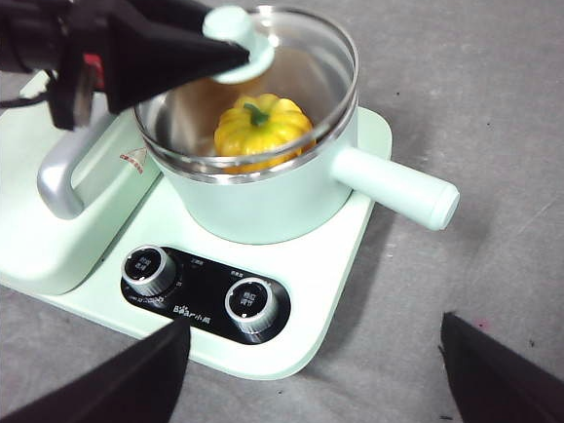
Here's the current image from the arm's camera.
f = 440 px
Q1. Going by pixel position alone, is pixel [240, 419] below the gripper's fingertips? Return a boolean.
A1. True

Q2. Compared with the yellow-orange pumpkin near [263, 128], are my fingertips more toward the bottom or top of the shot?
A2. Bottom

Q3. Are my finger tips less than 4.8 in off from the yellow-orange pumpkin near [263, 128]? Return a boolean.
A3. False

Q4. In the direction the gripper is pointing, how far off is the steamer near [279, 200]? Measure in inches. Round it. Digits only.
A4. 7

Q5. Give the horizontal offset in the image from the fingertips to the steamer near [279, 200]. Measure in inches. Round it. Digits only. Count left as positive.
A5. +1

